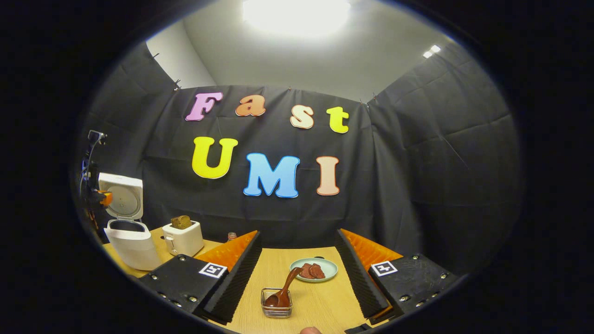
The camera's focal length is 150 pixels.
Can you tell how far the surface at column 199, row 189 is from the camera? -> 0.819 m.
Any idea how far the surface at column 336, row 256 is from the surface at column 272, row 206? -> 0.503 m.
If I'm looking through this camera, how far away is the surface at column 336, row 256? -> 0.610 m.
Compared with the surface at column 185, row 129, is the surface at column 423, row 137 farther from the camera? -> Nope.
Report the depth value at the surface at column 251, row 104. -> 1.018 m.
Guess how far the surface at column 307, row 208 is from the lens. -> 0.907 m.
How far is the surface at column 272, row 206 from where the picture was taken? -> 0.883 m.
